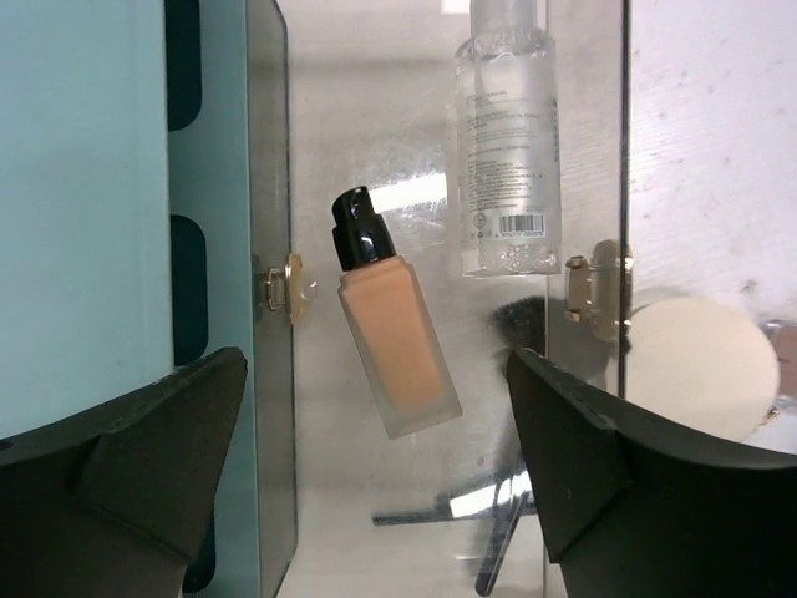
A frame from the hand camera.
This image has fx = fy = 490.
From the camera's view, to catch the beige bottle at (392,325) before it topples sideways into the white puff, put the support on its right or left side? Right
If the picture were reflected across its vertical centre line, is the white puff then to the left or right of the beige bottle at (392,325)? Left
